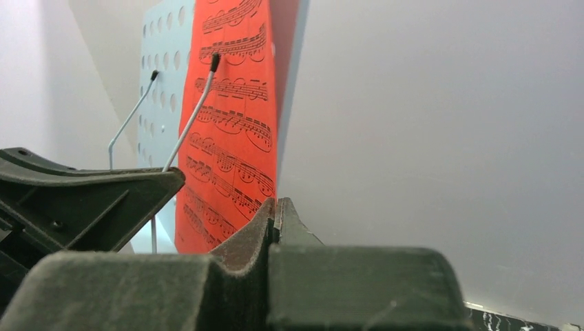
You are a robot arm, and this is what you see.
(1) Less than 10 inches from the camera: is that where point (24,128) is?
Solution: nope
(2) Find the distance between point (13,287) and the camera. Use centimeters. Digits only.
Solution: 18.6
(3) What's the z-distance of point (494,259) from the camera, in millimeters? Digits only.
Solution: 635
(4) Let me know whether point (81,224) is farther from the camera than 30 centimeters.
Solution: nope
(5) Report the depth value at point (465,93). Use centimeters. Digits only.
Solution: 54.3
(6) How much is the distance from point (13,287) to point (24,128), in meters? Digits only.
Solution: 0.717
